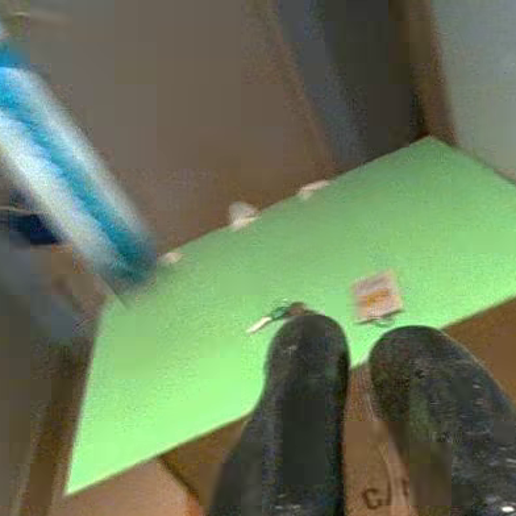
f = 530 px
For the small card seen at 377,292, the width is 5.0 centimetres.
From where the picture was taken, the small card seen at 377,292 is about 59.8 centimetres away.
